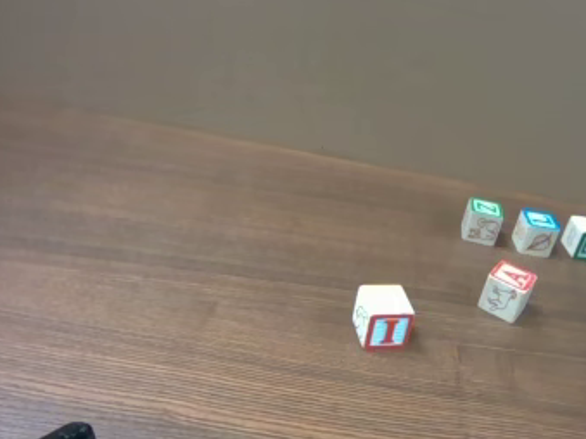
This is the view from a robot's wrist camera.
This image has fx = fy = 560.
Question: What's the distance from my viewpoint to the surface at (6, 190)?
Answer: Close to 18.9 in.

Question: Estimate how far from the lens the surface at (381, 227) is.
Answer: About 19.5 in from the camera.

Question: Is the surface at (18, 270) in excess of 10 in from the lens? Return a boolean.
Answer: True

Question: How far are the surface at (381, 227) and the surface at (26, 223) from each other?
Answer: I get 10.9 in.

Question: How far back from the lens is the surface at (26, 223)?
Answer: It's 17.5 in away.

